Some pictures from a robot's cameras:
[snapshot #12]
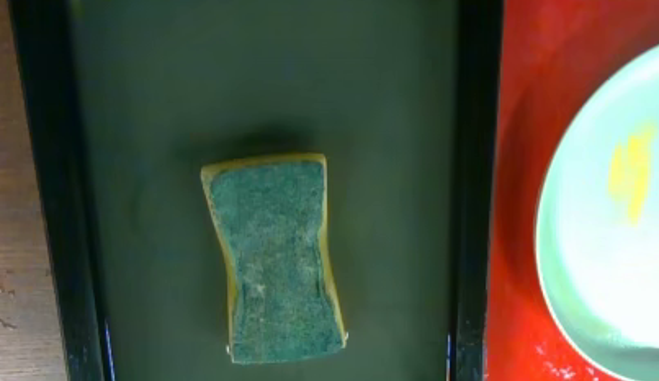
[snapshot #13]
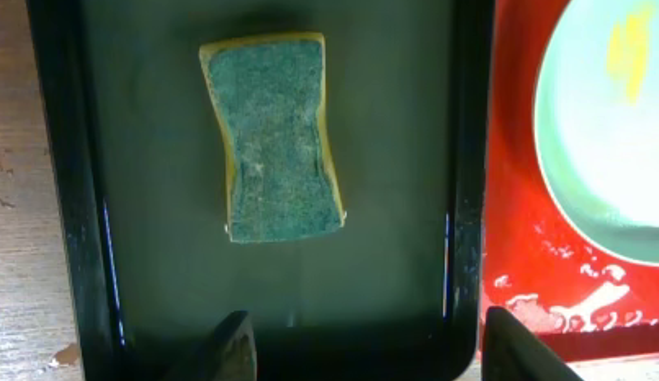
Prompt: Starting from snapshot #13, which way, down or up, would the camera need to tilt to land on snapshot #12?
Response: Up.

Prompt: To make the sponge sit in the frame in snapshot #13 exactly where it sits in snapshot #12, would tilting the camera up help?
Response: Yes.

